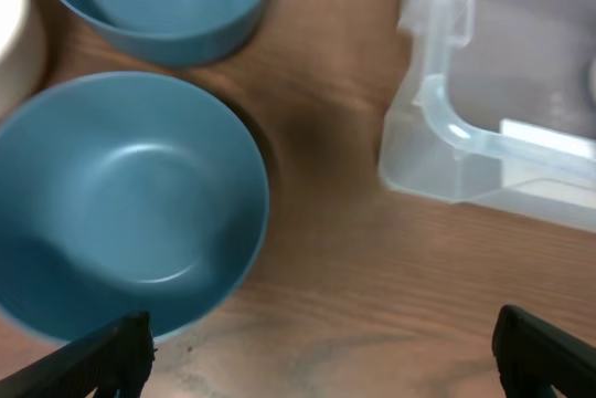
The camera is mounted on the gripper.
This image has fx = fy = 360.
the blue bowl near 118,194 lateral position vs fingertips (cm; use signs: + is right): -14.8
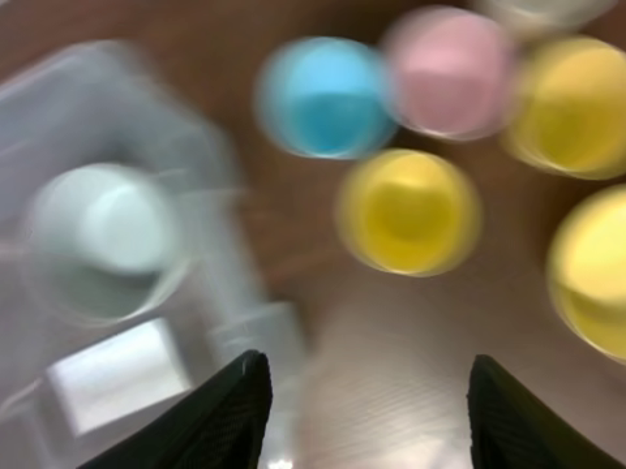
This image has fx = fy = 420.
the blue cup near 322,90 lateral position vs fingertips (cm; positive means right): -3.0
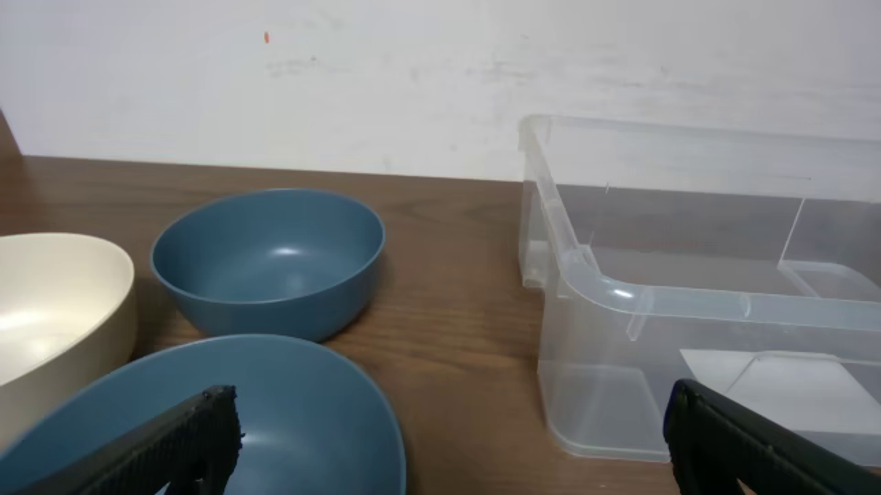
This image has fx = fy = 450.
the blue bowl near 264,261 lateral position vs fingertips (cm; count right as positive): -16.0
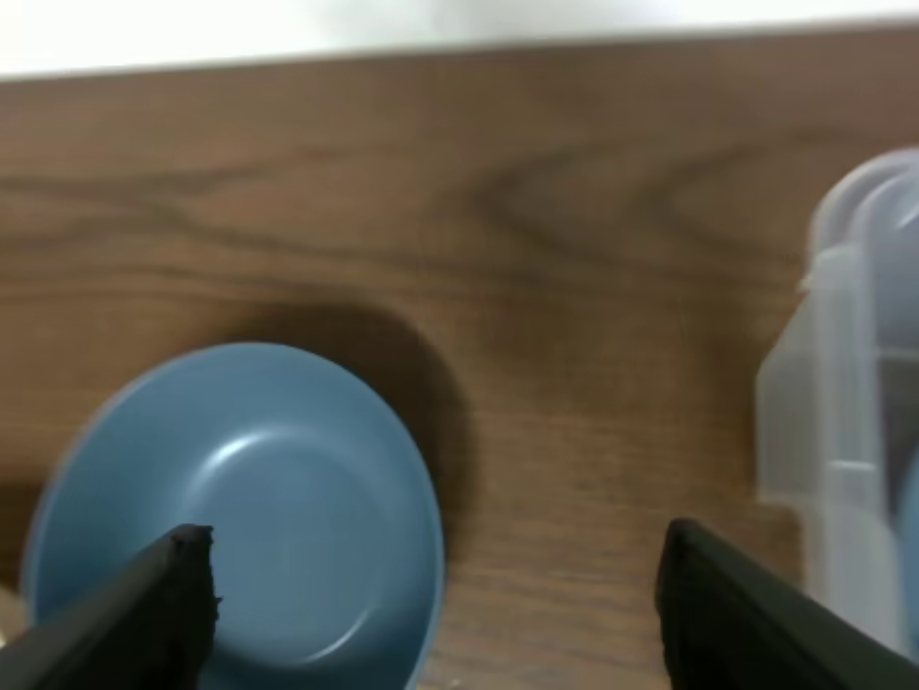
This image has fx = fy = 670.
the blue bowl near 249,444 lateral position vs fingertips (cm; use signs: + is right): -8.3
